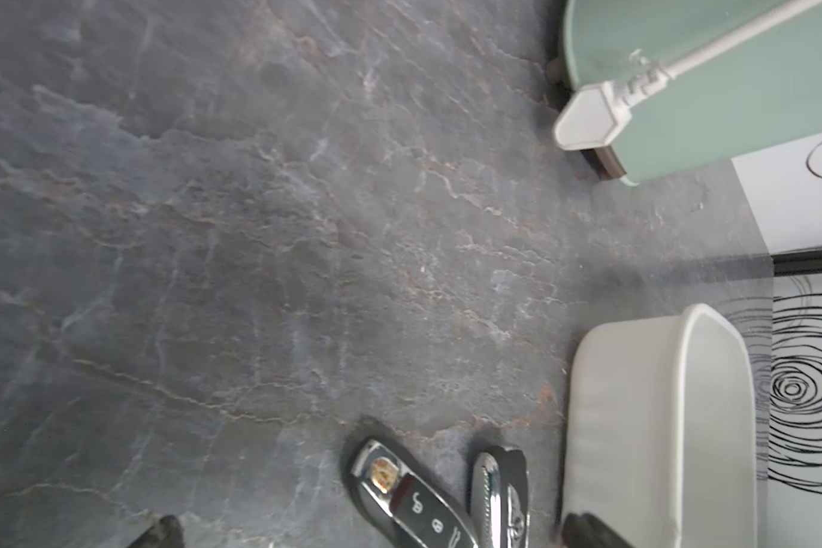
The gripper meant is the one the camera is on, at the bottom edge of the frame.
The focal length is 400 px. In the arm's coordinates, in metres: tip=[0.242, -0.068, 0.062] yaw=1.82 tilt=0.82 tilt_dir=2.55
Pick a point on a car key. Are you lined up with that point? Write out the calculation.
Car key: at (423, 521)
Where the gripper would land if lowered straight down: (270, 465)
Error right in the picture ≈ 0.054 m
Error up in the picture ≈ -0.026 m
Picture right, in the arm's axes = (cos(yaw), sin(yaw)) = (cos(1.82), sin(1.82)) = (-0.247, 0.969)
Picture up, in the arm's axes = (-sin(yaw), cos(yaw)) = (-0.969, -0.247)
Move = error right × picture right + error up × picture up = 0.054 × (-0.247, 0.969) + (-0.026) × (-0.969, -0.247) = (0.012, 0.059) m
New position = tip + move = (0.242, -0.068) + (0.012, 0.059) = (0.254, -0.009) m
Length of the move = √(0.012² + 0.059²) = 0.060 m
Lined up (within 0.02 m)? 0.060 ≥ 0.02, so no
